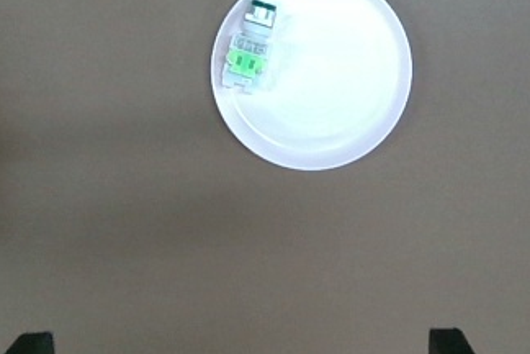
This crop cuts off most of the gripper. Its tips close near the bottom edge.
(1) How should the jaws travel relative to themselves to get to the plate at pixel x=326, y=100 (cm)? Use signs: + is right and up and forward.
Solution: 5.4, 1.8, 44.3
